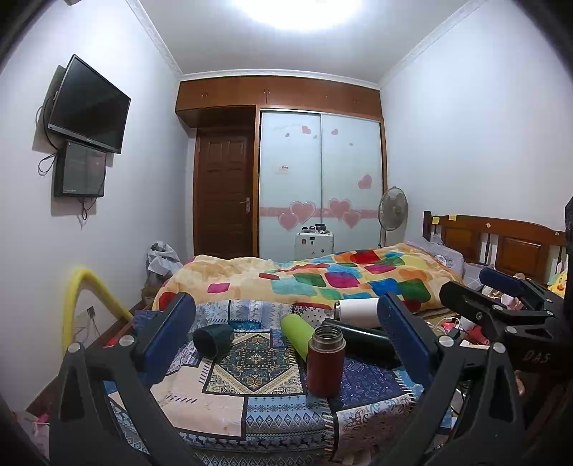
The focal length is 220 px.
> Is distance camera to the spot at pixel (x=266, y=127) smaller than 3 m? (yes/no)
Yes
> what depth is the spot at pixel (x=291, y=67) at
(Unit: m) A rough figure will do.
Depth: 2.08 m.
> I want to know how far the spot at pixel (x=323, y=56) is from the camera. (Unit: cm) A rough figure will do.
It's 180 cm away.
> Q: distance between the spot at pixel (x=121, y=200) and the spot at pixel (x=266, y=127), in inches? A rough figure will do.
67 in or so.
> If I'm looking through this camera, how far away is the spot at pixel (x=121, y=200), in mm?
1311 mm.
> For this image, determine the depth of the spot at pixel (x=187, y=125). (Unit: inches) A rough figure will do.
Roughly 102 in from the viewpoint.
